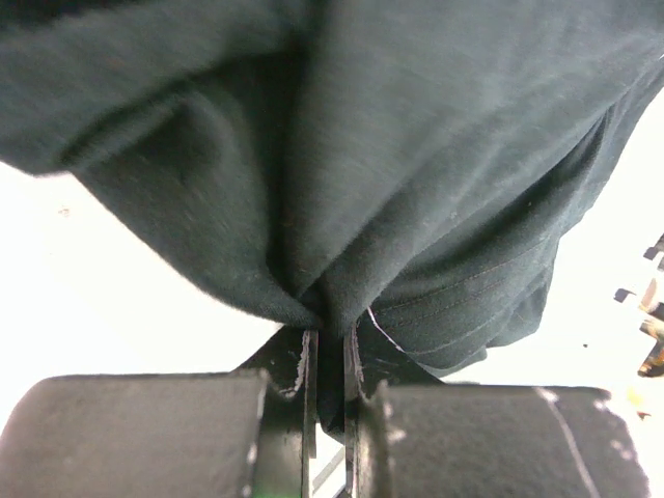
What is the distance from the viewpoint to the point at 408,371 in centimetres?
7.8

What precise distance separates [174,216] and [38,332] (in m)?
0.049

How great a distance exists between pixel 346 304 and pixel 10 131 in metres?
0.078

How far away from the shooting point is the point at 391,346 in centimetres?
9.4

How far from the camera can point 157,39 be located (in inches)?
2.88

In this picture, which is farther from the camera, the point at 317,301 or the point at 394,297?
the point at 394,297

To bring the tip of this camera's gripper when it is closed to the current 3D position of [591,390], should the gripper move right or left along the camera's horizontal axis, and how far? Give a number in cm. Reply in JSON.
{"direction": "right", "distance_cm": 2.3}

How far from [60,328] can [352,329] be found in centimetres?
7.4

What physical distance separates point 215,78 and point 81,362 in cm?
8.4

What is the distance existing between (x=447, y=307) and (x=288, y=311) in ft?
0.252

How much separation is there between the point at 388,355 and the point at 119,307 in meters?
0.074

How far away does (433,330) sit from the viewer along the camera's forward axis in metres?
0.156

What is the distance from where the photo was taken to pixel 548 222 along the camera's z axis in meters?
0.162

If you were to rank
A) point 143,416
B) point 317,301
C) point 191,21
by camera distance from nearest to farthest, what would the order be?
point 143,416, point 191,21, point 317,301

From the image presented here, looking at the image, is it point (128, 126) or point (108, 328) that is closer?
point (128, 126)

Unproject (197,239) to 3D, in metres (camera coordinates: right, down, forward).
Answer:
(-0.031, -0.003, 0.091)

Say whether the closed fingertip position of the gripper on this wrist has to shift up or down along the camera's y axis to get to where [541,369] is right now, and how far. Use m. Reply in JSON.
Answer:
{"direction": "down", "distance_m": 0.161}

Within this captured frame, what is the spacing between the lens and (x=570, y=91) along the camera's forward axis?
0.136 metres

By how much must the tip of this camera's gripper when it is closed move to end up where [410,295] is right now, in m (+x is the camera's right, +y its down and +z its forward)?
(0.029, -0.002, 0.002)

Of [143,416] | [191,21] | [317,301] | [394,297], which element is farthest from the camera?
[394,297]

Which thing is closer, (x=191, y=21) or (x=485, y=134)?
(x=191, y=21)

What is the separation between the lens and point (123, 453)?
30 millimetres

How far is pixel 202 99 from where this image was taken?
3.31 inches

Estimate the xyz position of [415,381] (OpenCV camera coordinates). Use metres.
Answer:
(0.014, 0.024, 0.074)

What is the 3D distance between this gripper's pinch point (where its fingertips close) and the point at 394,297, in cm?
2.3

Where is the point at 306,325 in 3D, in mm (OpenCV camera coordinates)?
(-8, 19, 105)

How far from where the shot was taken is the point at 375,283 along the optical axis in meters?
0.114
